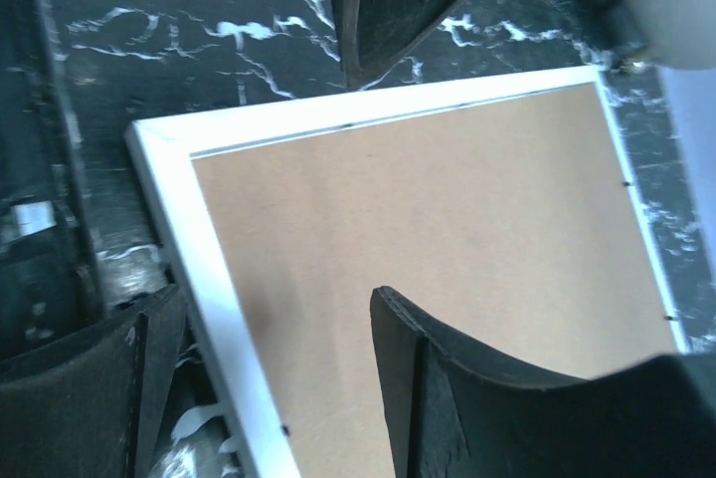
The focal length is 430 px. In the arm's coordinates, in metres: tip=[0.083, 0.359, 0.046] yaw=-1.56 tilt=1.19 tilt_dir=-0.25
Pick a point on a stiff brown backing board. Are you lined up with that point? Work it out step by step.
Stiff brown backing board: at (462, 204)
Where the gripper would land, going straight down: (240, 301)
Offset right in the picture ~ 0.150 m
Offset up in the picture ~ 0.067 m
Picture right, in the arm's axes = (cos(yaw), sin(yaw)) = (cos(-1.56), sin(-1.56)) = (0.011, -1.000)
Picture up, in the arm's axes = (-sin(yaw), cos(yaw)) = (1.000, 0.011)
Move = offset right * picture right + offset up * picture up = 0.150 * (0.011, -1.000) + 0.067 * (1.000, 0.011) = (0.069, -0.149) m
Goal = tip + move = (0.083, 0.359) + (0.069, -0.149) = (0.152, 0.210) m
Distance to move = sqrt(0.069**2 + (-0.149)**2) = 0.164 m
Lined up (within 0.02 m)? 0.164 >= 0.02, so no
